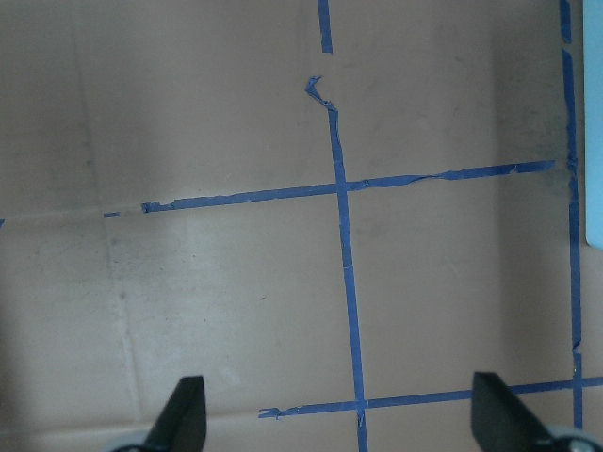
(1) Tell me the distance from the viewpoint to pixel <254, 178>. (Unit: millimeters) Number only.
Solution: 455
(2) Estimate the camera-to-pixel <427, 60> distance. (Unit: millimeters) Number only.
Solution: 437
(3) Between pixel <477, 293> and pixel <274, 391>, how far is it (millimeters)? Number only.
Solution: 246
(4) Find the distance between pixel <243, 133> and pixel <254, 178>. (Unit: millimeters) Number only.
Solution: 48
